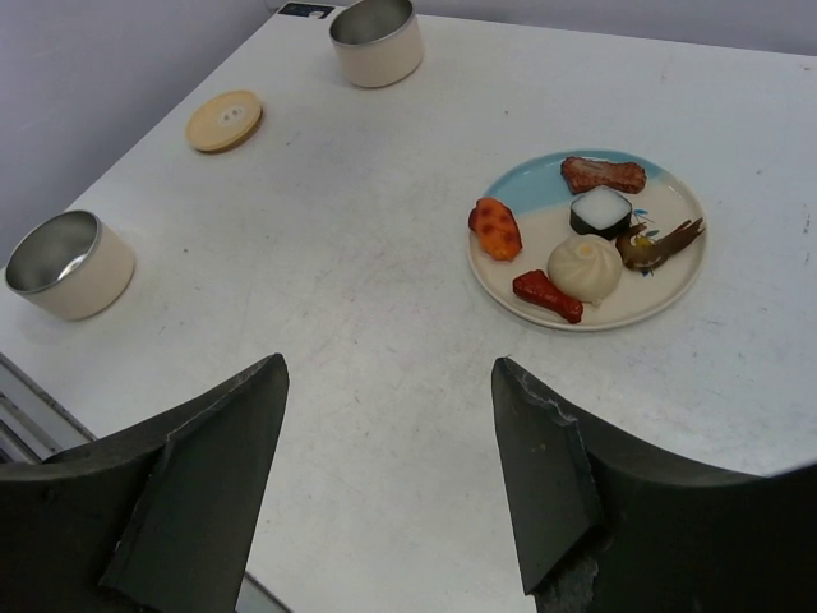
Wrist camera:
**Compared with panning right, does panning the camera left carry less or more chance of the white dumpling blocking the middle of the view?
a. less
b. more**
a.

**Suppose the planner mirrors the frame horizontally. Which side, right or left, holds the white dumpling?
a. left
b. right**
a.

